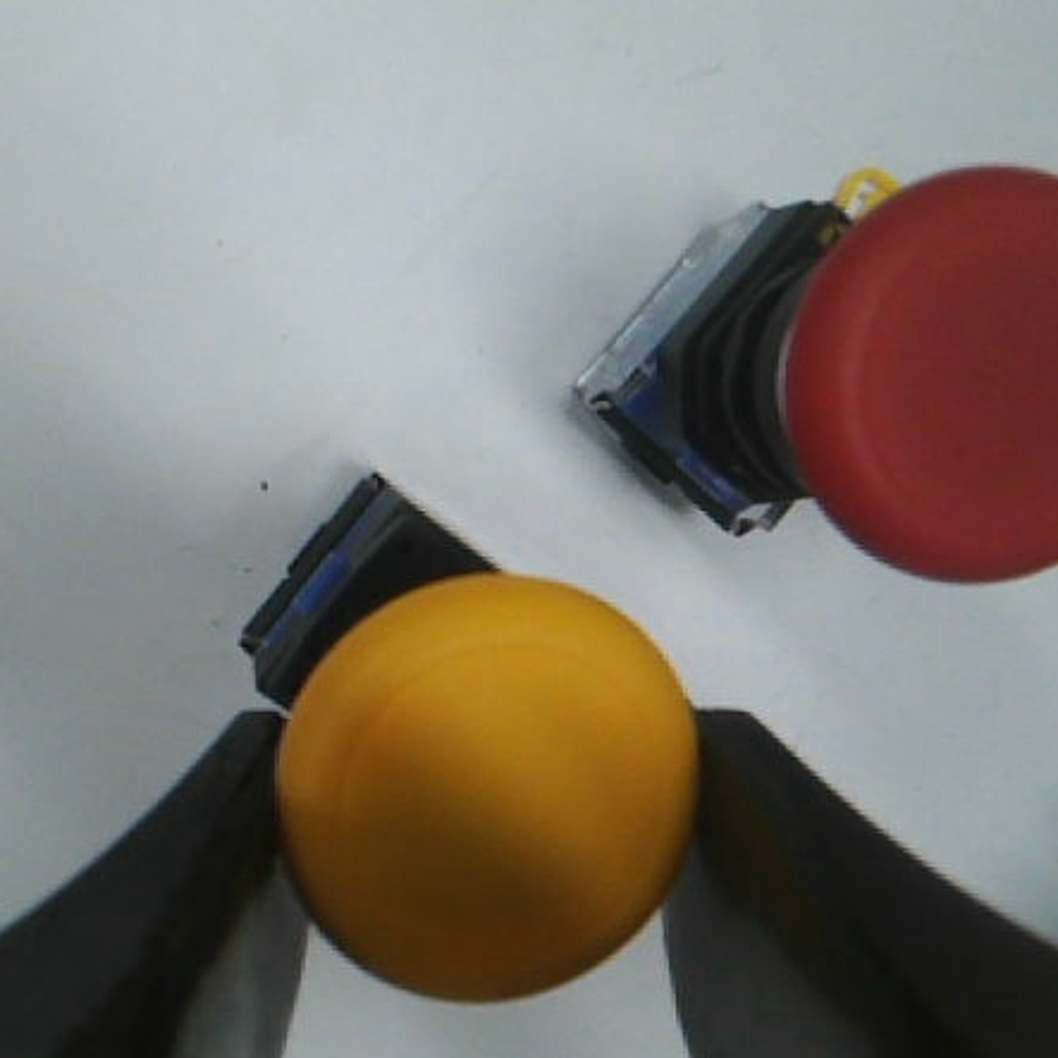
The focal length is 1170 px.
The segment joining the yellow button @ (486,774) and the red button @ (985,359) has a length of 2.3 inches.
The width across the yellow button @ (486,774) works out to 1.5 inches.
